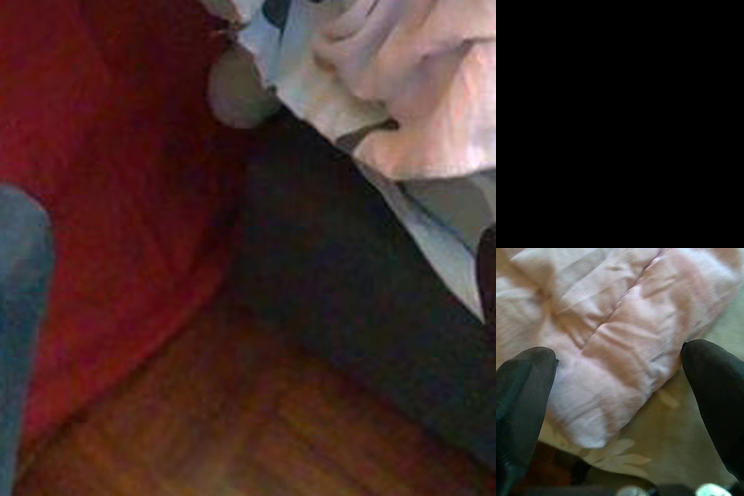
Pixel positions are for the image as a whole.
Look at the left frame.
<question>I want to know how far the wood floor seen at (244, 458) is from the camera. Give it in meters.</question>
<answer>0.609 m.</answer>
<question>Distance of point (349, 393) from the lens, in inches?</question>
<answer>24.8 in.</answer>
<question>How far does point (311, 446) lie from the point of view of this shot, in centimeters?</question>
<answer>61.5 cm.</answer>
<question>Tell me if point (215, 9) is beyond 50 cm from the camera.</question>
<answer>No.</answer>
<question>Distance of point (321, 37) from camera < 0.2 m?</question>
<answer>No.</answer>
